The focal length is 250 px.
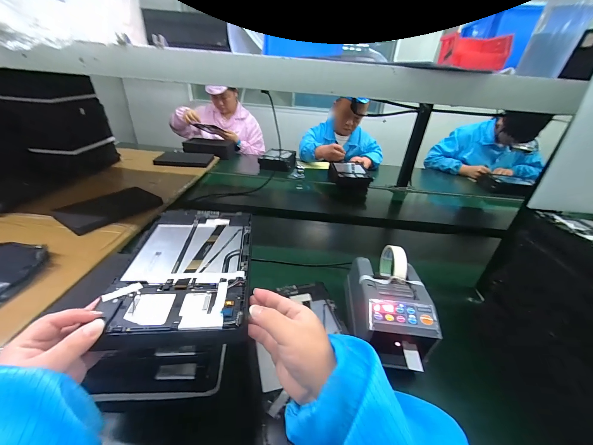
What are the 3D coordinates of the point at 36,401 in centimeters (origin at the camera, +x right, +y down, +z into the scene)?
(-18.8, 12.9, 18.4)

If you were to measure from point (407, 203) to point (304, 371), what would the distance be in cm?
268.1

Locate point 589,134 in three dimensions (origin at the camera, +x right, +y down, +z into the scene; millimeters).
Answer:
(687, -207, 592)

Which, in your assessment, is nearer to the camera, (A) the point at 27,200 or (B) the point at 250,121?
(A) the point at 27,200

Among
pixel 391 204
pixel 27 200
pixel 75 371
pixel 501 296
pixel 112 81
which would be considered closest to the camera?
pixel 75 371

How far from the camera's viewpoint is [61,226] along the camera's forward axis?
0.68 metres

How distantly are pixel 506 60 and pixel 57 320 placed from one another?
2.701 ft

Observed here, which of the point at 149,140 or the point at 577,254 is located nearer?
the point at 577,254

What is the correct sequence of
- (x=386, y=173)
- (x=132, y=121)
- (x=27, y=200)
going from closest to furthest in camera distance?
(x=27, y=200) < (x=386, y=173) < (x=132, y=121)

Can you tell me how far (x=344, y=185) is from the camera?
1155 millimetres

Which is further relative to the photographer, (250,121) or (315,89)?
(250,121)

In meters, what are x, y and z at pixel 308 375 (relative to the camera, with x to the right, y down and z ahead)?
(0.010, 0.132, 0.219)

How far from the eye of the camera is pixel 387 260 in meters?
0.52

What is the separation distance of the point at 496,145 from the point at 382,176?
67.5 cm

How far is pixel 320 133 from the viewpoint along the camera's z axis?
1434 millimetres

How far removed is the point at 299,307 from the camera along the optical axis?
0.27 m

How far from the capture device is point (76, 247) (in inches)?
24.18

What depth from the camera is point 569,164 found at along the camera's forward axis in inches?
24.28

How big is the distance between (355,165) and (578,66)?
77.6 cm

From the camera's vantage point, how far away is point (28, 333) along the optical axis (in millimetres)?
214

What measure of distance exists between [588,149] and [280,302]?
31.09 inches

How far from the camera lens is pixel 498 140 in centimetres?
146.1

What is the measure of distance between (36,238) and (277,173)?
0.92 meters
